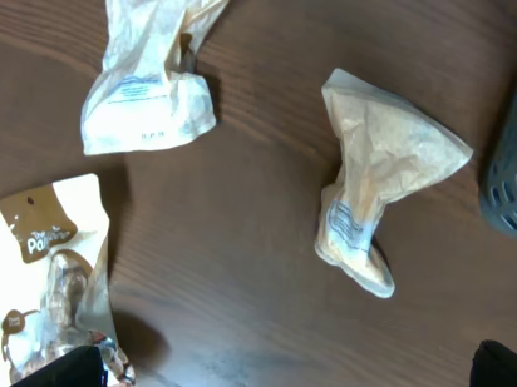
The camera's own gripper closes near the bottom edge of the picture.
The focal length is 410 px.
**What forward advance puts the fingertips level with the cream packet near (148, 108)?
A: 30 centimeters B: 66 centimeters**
A

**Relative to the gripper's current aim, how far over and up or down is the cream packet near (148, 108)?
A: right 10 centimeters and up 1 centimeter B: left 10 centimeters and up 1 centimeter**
B

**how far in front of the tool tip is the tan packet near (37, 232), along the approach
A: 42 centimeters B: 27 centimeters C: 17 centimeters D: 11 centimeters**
B

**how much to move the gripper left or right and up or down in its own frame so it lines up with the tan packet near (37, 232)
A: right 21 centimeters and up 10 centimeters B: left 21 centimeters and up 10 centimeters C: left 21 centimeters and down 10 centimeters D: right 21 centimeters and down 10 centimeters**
C

